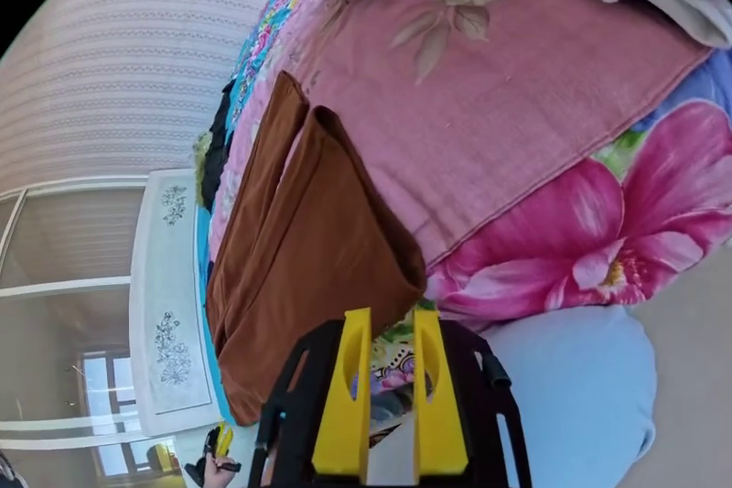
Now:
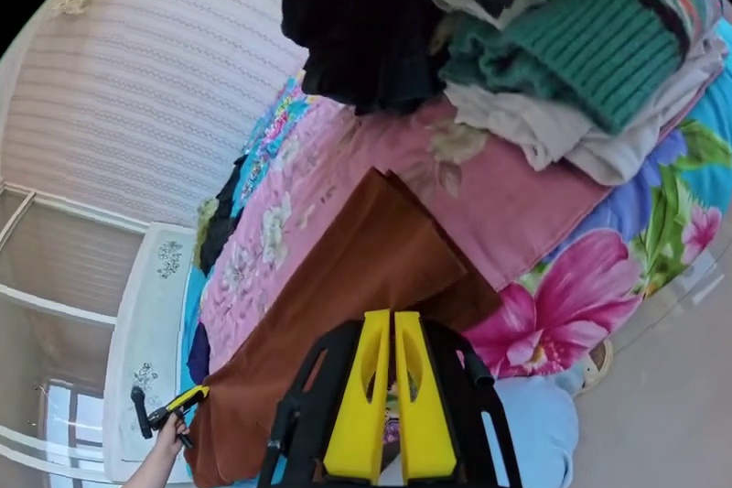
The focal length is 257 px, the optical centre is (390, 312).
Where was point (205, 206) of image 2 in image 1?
[199, 142]
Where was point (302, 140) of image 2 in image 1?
[284, 42]
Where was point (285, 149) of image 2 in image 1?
[268, 58]
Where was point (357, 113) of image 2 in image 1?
out of view
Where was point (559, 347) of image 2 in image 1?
[642, 266]
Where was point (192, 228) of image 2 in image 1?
[191, 168]
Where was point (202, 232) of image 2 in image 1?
[200, 168]
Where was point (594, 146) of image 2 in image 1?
moved
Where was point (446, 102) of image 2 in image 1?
out of view
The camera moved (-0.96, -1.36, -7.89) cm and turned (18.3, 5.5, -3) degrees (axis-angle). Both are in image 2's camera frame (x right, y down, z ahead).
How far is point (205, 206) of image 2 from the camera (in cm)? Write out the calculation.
Same point in image 1: (199, 142)
Lens distortion: too large to triangulate
Depth ≈ 119.1 cm
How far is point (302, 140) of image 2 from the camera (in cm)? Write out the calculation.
Same point in image 1: (284, 42)
Lens distortion: too large to triangulate
Depth ≈ 53.3 cm
